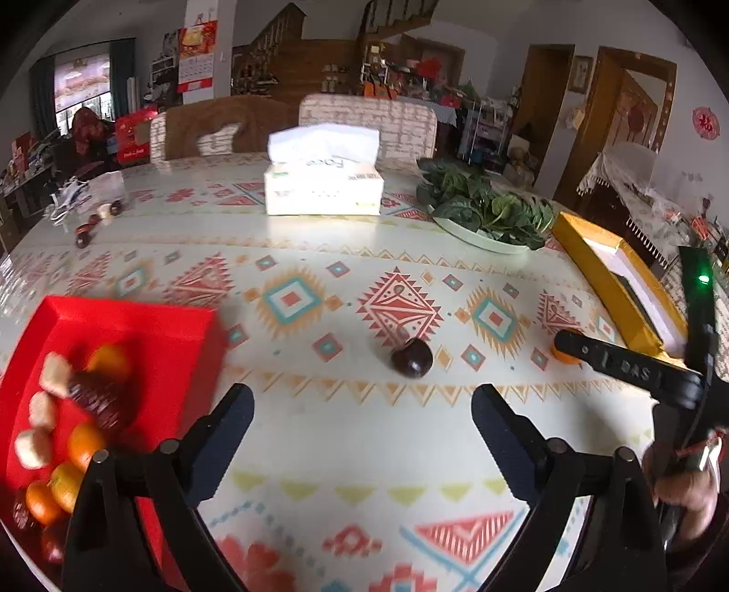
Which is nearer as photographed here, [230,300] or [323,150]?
[230,300]

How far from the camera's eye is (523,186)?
8.324 feet

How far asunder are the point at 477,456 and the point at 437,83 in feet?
10.206

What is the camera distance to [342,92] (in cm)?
244.1

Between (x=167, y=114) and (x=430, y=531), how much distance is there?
3.463 feet

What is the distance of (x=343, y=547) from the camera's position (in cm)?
10.7

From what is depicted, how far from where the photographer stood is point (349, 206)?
31.7cm

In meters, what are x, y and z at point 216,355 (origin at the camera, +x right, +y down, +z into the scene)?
(-0.097, 0.032, 0.165)

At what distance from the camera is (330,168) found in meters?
0.292

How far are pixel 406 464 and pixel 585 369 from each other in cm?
20.4

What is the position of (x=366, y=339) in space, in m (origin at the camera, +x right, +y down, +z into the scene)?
(0.002, 0.024, 0.207)

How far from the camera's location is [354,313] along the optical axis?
0.734ft

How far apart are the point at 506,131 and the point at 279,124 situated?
3.559m

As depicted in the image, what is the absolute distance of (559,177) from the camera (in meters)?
2.035

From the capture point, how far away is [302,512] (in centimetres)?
11.9

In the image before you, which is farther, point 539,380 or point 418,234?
point 418,234

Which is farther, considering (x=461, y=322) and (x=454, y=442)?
(x=461, y=322)
